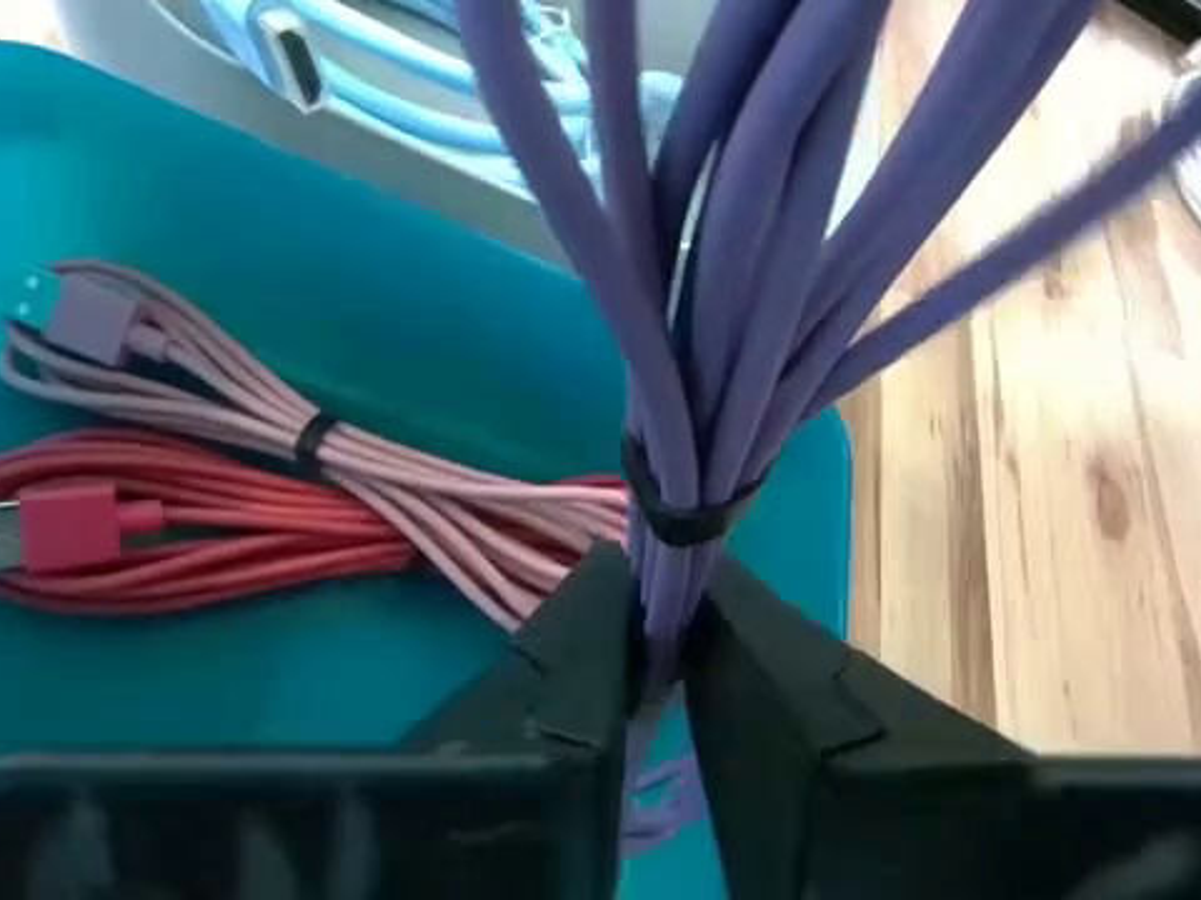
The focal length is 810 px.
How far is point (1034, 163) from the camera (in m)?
0.42
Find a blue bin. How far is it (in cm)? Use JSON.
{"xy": [6, 163], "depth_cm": 15.3}
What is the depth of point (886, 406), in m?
0.30
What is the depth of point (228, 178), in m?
0.16
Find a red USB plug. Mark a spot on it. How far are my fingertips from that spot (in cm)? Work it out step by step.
Where the fingertips would meet: at (661, 599), depth ≈ 11.0 cm
Red USB plug: at (48, 533), depth ≈ 15.2 cm
Ahead = object depth − fingertip depth = 15.2 − 11.0 = 4.2 cm
Right of the fingertips ≈ -11.2 cm
Down from the fingertips ≈ -0.5 cm
Total distance = √(ahead² + right² + down²) = √(4.2² + (-11.2)² + (-0.5)²) = 12.0 cm
